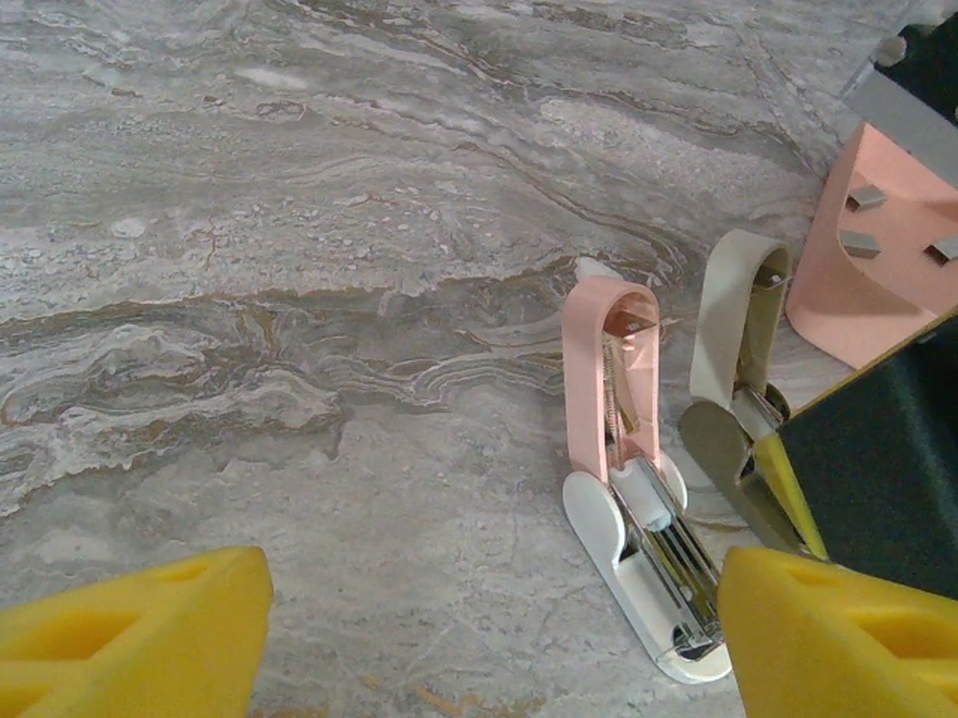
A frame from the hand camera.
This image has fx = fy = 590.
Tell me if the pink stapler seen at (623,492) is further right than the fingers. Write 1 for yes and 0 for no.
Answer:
1
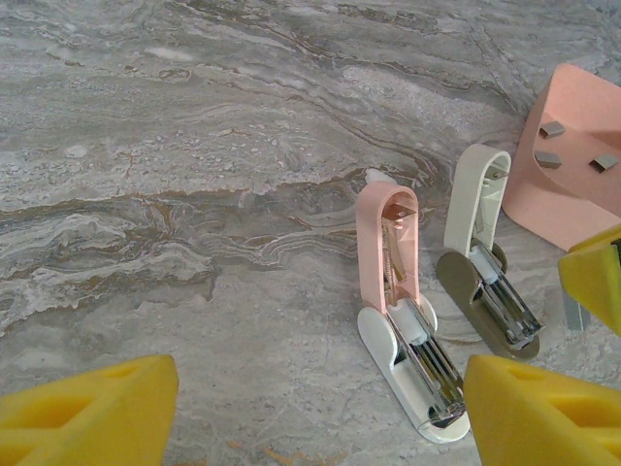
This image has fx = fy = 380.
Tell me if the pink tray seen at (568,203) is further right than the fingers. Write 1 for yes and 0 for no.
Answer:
1
